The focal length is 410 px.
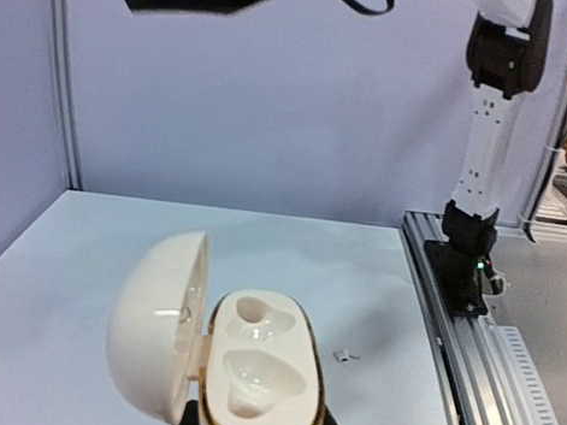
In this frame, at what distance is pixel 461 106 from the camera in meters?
0.733

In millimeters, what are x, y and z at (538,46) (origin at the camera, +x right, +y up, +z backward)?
(311, 196, -401)

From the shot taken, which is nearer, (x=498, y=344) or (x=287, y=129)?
(x=498, y=344)

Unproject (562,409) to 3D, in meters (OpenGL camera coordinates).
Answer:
(0.383, -0.266, -0.425)

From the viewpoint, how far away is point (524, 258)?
739 mm

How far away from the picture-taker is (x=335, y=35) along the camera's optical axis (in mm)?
685

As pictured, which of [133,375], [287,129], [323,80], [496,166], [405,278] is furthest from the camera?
[287,129]

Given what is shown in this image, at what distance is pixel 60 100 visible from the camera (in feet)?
2.440

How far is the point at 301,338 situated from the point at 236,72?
0.713m

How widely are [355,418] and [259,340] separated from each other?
0.417 meters

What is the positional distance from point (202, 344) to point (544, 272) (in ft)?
2.712

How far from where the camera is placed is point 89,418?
37.8cm

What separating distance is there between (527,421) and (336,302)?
0.327 meters

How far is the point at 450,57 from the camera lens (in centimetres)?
68.7

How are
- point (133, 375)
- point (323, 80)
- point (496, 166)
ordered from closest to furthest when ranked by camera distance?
point (133, 375), point (496, 166), point (323, 80)

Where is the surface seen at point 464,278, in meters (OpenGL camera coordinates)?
(0.301, -0.110, -0.633)

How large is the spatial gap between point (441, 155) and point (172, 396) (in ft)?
2.653

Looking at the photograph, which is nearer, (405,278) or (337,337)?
(337,337)

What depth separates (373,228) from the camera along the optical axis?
0.792m

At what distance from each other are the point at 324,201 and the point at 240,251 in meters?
0.246

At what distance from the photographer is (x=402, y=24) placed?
0.665m

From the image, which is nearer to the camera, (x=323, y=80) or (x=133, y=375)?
(x=133, y=375)

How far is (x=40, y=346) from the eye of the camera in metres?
0.448
